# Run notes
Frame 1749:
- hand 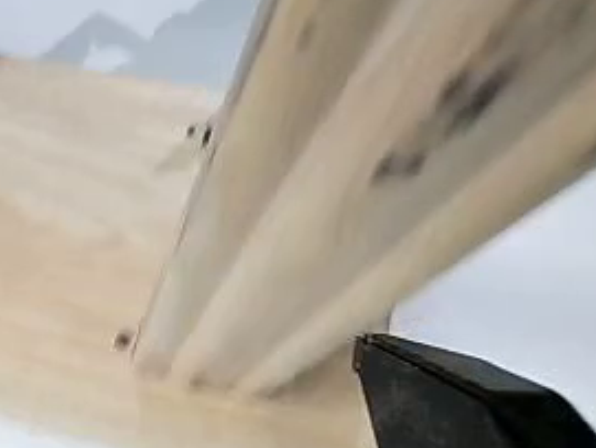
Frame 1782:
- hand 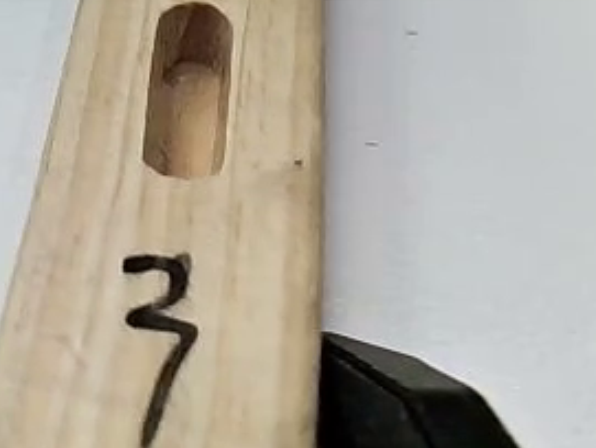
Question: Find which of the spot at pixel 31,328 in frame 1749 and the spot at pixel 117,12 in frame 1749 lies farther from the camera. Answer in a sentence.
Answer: That's the spot at pixel 117,12 in frame 1749.

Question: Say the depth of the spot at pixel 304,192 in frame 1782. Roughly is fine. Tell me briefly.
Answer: Maybe 100mm.

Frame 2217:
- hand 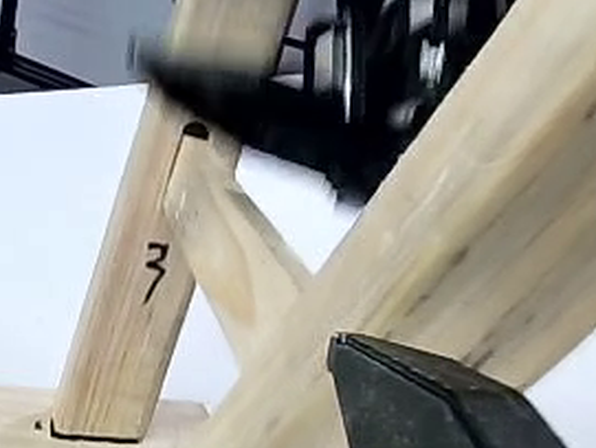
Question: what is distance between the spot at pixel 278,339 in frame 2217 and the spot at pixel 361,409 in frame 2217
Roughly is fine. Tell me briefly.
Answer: 33mm or so.

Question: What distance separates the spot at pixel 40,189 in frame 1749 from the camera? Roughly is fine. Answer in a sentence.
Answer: That's 215mm.

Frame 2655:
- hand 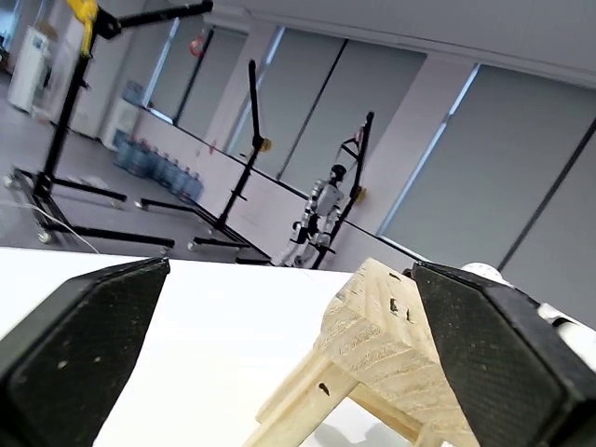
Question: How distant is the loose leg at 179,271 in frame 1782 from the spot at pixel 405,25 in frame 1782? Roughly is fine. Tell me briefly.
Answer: Estimated: 96mm.

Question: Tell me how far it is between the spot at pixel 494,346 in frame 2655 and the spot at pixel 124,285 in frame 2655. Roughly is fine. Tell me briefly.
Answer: Close to 89mm.

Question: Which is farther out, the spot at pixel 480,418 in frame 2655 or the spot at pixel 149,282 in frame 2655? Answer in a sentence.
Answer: The more distant is the spot at pixel 149,282 in frame 2655.

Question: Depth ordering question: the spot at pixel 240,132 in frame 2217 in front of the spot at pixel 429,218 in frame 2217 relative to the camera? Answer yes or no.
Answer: No.

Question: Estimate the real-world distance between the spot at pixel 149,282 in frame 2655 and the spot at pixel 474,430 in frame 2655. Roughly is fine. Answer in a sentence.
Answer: I'd say 94mm.

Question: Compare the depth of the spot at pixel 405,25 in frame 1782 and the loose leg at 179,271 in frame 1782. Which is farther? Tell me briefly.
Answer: Farther: the spot at pixel 405,25 in frame 1782

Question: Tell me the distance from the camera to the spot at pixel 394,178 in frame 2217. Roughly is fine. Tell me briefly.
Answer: Maybe 117mm.

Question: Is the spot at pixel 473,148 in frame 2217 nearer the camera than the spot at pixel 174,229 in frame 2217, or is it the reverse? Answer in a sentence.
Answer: That's the spot at pixel 473,148 in frame 2217.

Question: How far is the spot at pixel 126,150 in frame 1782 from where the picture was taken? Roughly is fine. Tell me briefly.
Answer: Roughly 92mm.

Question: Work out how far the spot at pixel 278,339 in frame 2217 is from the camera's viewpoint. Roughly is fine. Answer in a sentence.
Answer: It's 122mm away.

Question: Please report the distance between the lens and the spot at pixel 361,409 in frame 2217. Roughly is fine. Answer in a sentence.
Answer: Its depth is about 91mm.

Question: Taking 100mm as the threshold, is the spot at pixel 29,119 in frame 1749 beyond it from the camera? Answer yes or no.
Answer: Yes.

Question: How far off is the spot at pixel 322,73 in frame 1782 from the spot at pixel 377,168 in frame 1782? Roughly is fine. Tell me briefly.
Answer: approx 26mm

